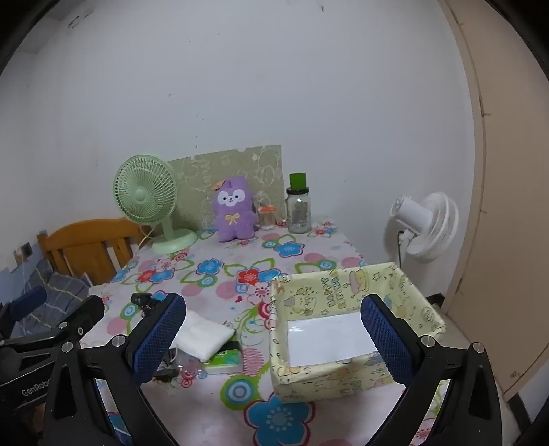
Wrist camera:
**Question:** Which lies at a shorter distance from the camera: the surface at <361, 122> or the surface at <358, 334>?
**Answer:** surface at <358, 334>

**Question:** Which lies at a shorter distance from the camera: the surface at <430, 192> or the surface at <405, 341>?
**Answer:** surface at <405, 341>

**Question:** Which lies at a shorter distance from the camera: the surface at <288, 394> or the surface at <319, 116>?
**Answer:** surface at <288, 394>

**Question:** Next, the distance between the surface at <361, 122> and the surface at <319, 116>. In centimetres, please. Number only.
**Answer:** 17.0

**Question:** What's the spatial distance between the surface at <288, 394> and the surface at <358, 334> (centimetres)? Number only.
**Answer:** 15.7

